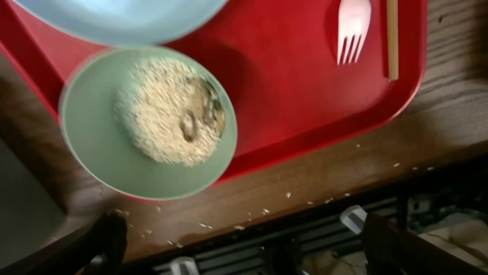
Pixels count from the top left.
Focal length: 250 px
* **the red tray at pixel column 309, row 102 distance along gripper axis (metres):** 0.148
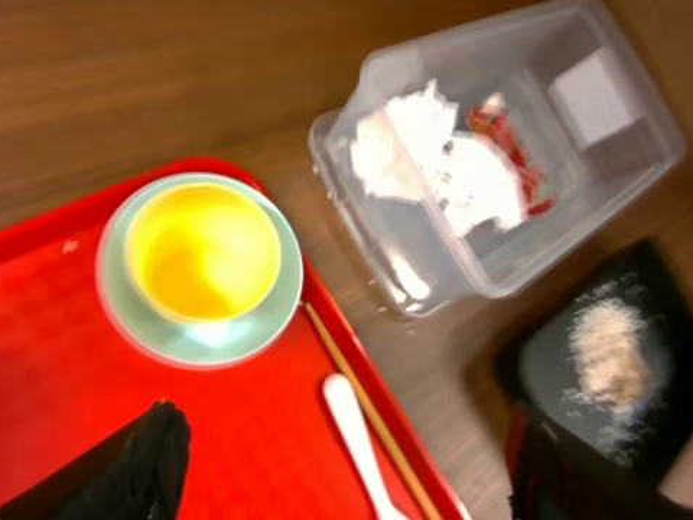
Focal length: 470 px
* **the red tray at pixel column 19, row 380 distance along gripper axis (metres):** 0.136
